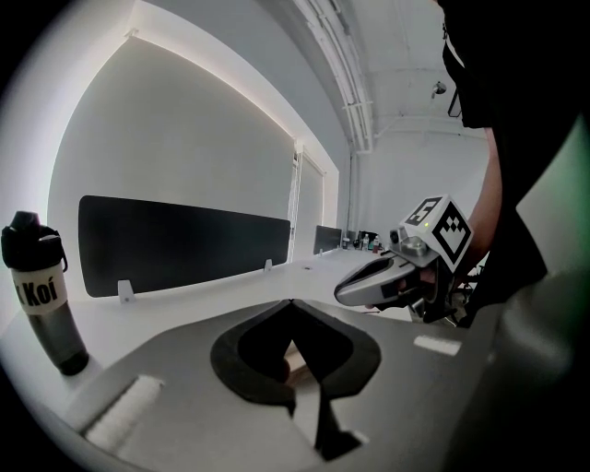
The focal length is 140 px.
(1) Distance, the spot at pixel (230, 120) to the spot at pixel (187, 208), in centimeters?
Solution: around 54.4 cm
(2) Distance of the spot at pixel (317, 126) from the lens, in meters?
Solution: around 1.025 m
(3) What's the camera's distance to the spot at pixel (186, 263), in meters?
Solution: around 0.344 m
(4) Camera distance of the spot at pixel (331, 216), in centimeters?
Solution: around 164.4 cm
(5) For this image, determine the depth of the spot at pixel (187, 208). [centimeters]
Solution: around 33.7 cm
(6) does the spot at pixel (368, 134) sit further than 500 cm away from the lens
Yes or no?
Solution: no
